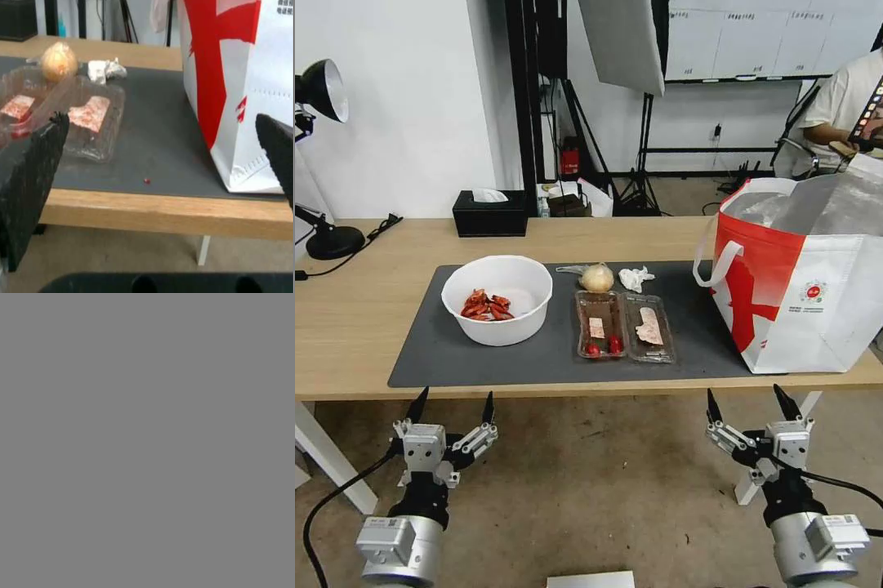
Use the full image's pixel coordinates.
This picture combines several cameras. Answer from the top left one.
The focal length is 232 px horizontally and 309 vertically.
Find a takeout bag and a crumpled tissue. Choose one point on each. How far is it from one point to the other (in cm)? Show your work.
Takeout bag: pixel (280, 60), depth ≈ 22.3 cm
Crumpled tissue: pixel (106, 70), depth ≈ 51.4 cm
Offset across the image ≈ 22.3 cm
Depth offset = 51.4 − 22.3 = 29.1 cm
Total distance = √(offset across the image² + depth offset²) = √(22.3² + 29.1²) = 36.7 cm
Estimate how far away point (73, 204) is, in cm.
24.9
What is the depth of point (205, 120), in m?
0.31
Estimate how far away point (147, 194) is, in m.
0.27
